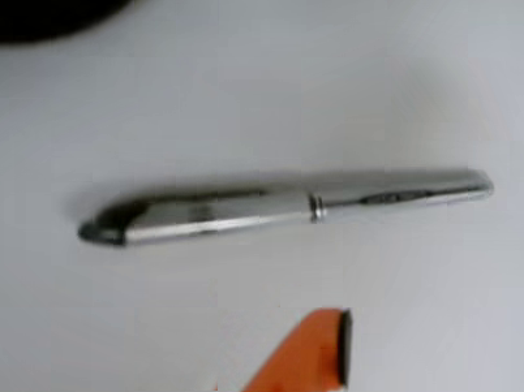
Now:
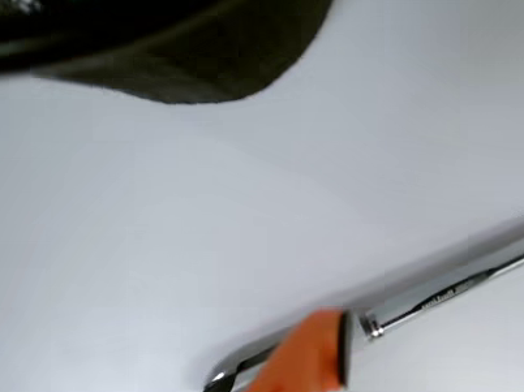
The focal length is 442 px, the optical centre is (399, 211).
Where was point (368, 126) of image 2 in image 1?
[182, 101]
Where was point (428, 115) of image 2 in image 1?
[253, 100]
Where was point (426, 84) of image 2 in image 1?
[253, 69]
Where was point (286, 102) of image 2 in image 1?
[80, 58]
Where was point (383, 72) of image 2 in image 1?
[205, 48]
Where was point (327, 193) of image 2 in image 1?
[123, 168]
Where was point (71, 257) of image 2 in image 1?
out of view
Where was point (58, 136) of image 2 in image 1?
out of view
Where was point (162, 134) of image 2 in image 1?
out of view
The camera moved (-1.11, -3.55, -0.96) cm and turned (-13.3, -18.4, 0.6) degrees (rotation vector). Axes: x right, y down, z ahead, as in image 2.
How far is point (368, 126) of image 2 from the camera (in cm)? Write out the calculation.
In image 1: (182, 101)
Lens distortion: small
With the camera's turn undone = (182, 101) rotated by (13.3, 18.4, -0.6) degrees = (327, 2)
Parallax in y = 2 - 126 = -124 px
Pixels from centre = 2 - 211 = -209 px
Depth = (focal length · move down - pixels from centre · move ahead) / parallax = (442 · (-3.55) - (-209) · (-0.96)) / (-124) = (-1569.1 - 200.64) / (-124) = -1769.74 / (-124) = 14.3 cm
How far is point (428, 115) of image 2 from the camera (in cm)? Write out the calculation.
In image 1: (253, 100)
Lens distortion: small
With the camera's turn undone = (253, 100) rotated by (13.3, 18.4, -0.6) degrees = (393, -8)
Parallax in y = -8 - 115 = -123 px
Pixels from centre = -8 - 211 = -219 px
Depth = (focal length · move down - pixels from centre · move ahead) / parallax = (442 · (-3.55) - (-219) · (-0.96)) / (-123) = (-1569.1 - 210.24) / (-123) = -1779.34 / (-123) = 14.5 cm
